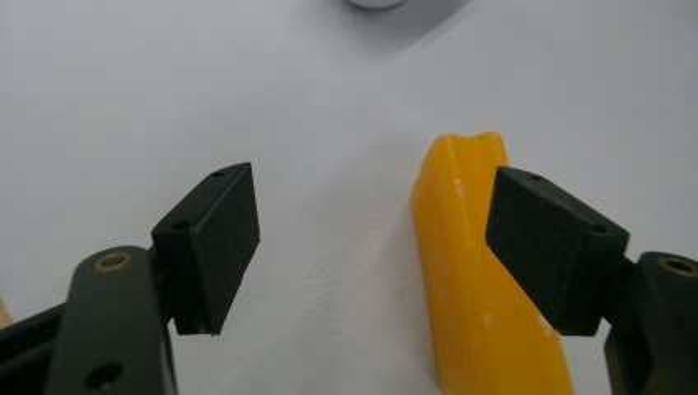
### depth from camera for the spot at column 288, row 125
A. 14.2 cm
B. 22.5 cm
B.

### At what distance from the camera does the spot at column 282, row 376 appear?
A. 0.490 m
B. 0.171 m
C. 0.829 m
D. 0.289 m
B.

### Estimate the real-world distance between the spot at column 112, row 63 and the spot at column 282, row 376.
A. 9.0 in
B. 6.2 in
A.

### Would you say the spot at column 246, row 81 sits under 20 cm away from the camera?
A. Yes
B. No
B.

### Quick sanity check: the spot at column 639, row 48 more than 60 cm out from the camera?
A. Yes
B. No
B.

